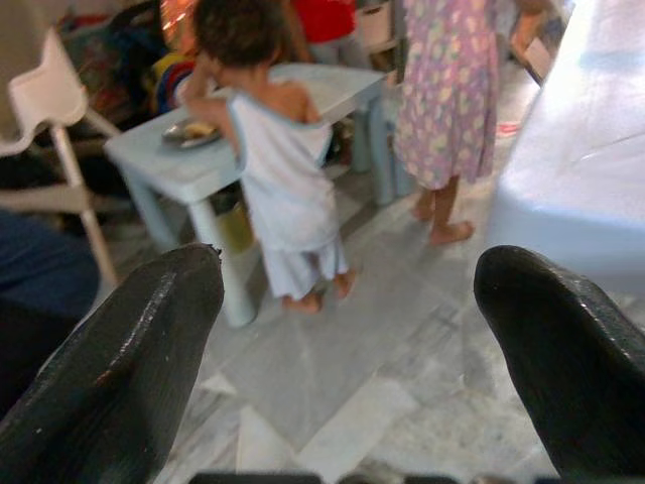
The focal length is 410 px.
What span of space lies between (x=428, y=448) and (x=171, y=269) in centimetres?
89.3

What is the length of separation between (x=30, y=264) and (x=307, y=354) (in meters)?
0.622

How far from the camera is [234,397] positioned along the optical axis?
0.979 metres

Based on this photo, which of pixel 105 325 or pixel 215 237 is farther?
pixel 215 237

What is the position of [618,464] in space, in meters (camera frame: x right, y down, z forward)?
(0.045, 0.034, 0.063)

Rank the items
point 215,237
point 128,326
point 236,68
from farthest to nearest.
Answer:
point 215,237
point 236,68
point 128,326

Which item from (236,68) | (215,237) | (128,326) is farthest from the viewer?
(215,237)

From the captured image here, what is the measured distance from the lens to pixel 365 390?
945 millimetres

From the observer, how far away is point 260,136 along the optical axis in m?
0.816

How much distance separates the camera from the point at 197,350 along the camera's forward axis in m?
0.089

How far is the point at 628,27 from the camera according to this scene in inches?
16.07

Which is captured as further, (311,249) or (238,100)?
(311,249)

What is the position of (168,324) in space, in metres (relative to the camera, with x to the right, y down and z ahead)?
(-0.027, 0.014, 0.071)

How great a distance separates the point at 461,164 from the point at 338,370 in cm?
59.3

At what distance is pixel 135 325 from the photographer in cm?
6.4

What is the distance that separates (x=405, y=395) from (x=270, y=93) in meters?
0.707

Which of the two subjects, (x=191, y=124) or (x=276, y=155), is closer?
(x=276, y=155)

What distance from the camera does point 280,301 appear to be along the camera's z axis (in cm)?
120.1

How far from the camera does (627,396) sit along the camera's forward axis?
0.061m

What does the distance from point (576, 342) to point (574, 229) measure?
148mm

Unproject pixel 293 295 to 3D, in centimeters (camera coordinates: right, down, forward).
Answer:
(-7.9, 14.2, 107.2)

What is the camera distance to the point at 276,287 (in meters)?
1.063

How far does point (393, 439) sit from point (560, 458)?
871mm
